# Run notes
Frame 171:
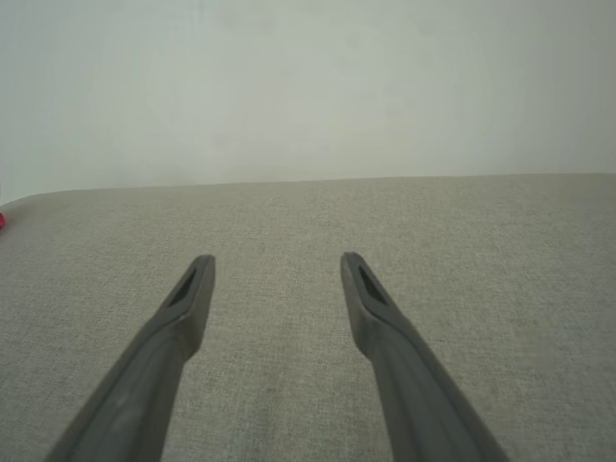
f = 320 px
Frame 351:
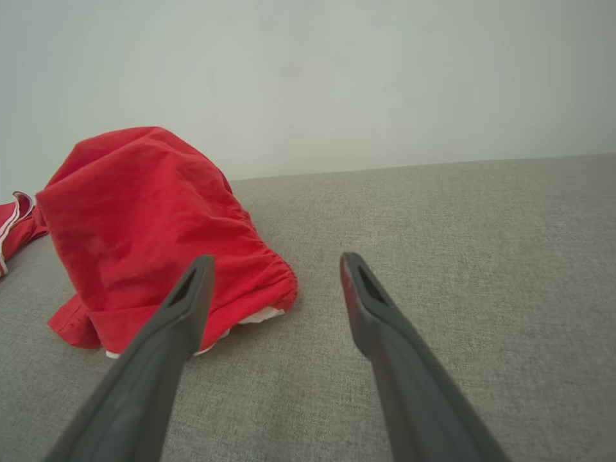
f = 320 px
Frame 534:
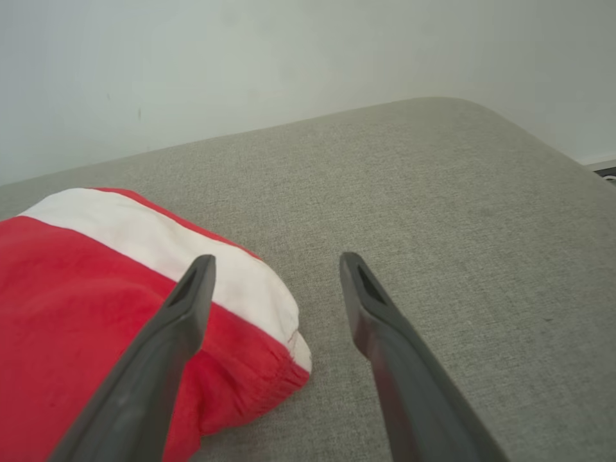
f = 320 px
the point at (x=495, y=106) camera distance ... 56.5 centimeters
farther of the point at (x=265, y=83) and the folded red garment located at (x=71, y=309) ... The point at (x=265, y=83)
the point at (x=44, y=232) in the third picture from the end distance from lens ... 35.6 centimeters
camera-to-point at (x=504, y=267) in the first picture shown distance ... 24.3 centimeters
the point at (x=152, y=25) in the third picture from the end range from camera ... 49.9 centimeters
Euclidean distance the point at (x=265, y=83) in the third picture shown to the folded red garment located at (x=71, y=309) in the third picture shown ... 43.0 centimeters
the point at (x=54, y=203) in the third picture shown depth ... 17.9 centimeters
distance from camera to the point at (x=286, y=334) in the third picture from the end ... 20.9 centimeters
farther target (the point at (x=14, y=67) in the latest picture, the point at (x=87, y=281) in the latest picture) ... The point at (x=14, y=67) in the latest picture
